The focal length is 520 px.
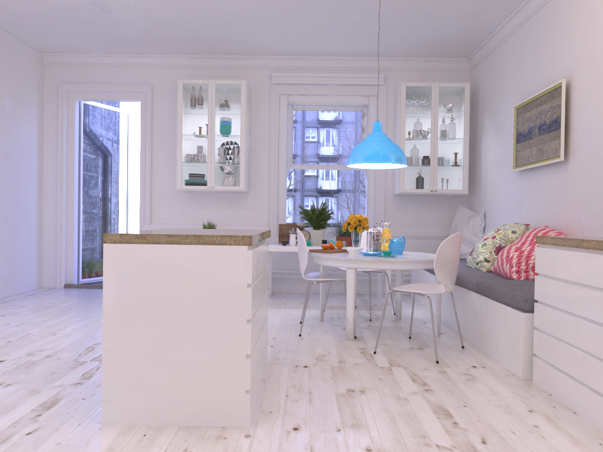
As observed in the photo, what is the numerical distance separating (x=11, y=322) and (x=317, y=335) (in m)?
2.61

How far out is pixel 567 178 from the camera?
405 cm

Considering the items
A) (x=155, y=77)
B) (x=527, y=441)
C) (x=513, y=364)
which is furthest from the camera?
(x=155, y=77)

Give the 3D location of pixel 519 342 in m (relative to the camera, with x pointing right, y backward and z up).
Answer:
(1.29, -3.09, -0.69)

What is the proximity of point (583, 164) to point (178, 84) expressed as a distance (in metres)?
4.38

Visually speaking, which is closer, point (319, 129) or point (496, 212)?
point (496, 212)

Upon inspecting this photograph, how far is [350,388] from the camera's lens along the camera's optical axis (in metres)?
2.85

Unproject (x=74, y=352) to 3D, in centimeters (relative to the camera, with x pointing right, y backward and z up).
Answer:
(-152, -349, -85)

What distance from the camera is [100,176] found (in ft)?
23.4

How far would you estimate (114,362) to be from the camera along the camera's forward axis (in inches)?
90.3

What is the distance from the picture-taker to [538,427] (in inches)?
92.1

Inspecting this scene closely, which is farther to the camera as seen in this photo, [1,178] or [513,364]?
[1,178]

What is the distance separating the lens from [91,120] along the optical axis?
696cm

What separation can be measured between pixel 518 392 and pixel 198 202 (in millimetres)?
4639

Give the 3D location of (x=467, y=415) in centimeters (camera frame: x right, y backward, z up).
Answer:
(79, -247, -90)

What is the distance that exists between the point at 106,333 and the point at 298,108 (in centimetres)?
487

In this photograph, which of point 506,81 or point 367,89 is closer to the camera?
point 506,81

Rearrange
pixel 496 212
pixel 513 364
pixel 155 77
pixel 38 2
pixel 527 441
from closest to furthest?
pixel 527 441 → pixel 513 364 → pixel 38 2 → pixel 496 212 → pixel 155 77

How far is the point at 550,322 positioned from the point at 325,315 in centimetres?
248

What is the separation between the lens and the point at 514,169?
4900 millimetres

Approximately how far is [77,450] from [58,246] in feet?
16.5

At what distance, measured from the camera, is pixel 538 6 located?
4570 millimetres

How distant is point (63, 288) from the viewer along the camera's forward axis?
257 inches
